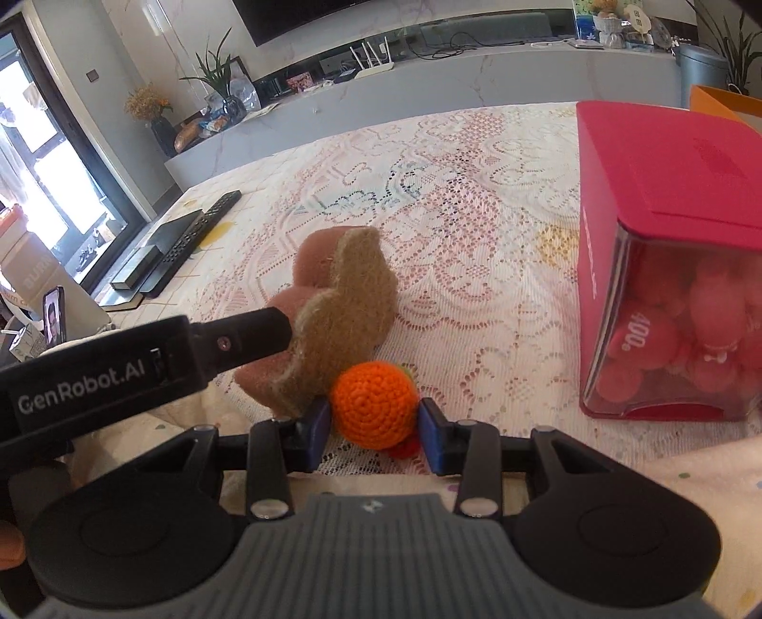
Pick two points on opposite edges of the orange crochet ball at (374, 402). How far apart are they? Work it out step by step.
True size ≈ 3.3 cm
Edge pixels: (374, 450), (375, 360)
Apparent size = sqrt((375 - 374)^2 + (450 - 360)^2) = 90 px
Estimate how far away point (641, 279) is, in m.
0.088
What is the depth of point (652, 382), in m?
0.116
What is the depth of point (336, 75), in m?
1.586
